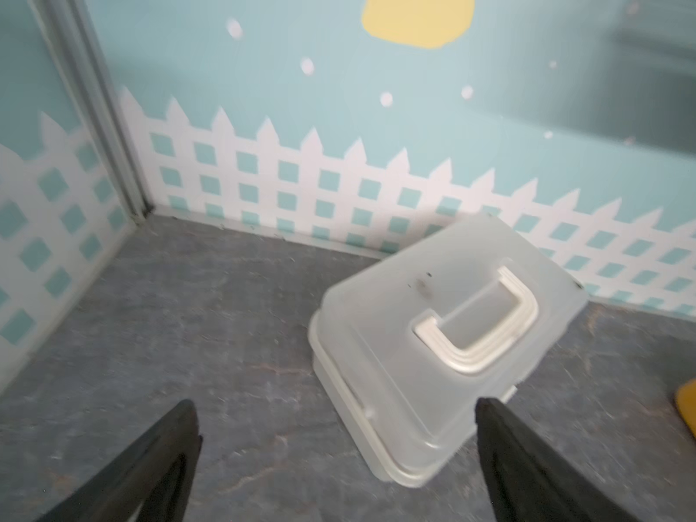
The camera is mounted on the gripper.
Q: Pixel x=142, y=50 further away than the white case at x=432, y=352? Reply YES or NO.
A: YES.
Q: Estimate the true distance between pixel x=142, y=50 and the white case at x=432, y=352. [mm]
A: Close to 432 millimeters.
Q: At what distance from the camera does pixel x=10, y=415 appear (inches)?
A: Estimated at 10.1 inches.
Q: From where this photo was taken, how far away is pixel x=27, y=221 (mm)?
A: I'd say 302 millimeters.
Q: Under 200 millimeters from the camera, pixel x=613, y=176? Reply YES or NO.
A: NO.
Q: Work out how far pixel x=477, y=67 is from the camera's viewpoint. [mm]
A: The camera is 319 millimeters from pixel x=477, y=67.
